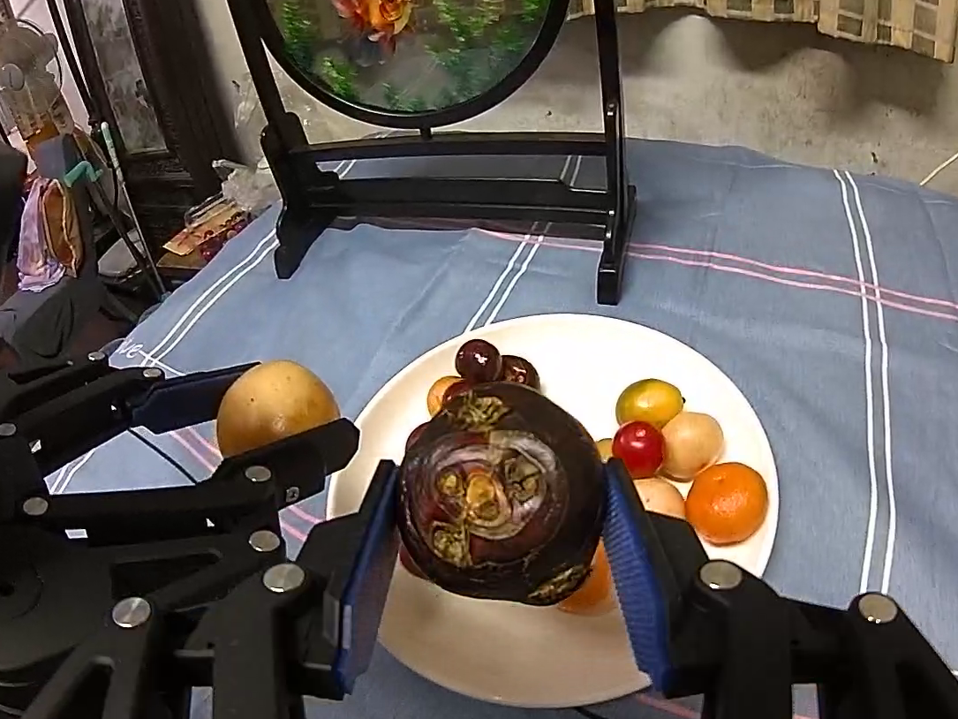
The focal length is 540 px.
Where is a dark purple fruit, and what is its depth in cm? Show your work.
Pixel: (500, 482)
Opposite edges: (400, 478), (602, 503)
Size in the image = √((602 − 400)² + (503 − 478)²) = 204 px
Real size ≈ 4.1 cm
Depth = focal length × real size / size in the image = 540 × 4.1 / 204 = 10.9 cm
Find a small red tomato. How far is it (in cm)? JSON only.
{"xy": [637, 442], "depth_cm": 27.5}
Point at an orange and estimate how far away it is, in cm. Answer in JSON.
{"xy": [725, 506], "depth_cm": 24.8}
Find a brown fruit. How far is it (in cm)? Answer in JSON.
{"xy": [274, 402], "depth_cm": 16.1}
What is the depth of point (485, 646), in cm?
24.6
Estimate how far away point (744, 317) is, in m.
0.38
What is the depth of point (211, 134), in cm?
136.4
